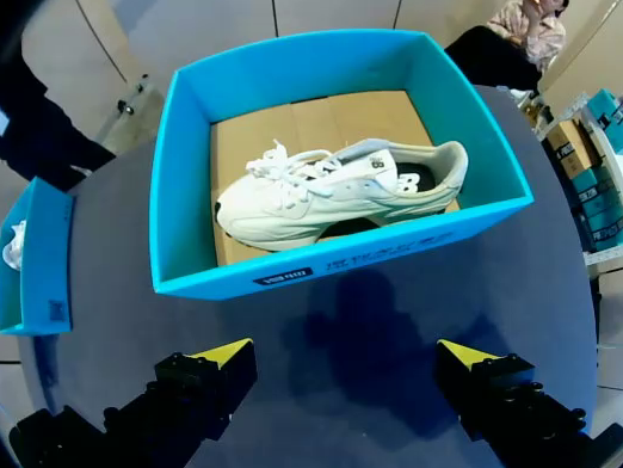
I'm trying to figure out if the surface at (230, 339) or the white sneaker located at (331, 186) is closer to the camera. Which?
the white sneaker located at (331, 186)
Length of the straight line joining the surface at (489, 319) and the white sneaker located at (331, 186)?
approximately 29.1 centimeters
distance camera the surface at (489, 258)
approximately 30.4 centimeters
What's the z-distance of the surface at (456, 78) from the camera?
approximately 24.3 centimeters
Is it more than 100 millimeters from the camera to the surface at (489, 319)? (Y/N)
Y
